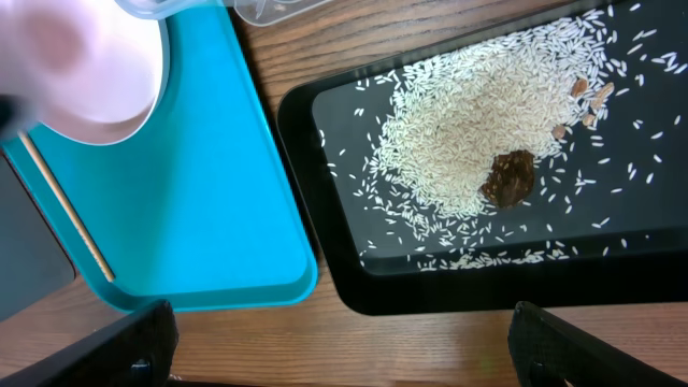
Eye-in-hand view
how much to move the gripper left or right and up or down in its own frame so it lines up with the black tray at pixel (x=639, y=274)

205 millimeters to the right, then 80 millimeters down

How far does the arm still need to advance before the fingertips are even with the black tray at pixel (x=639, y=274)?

123 millimeters

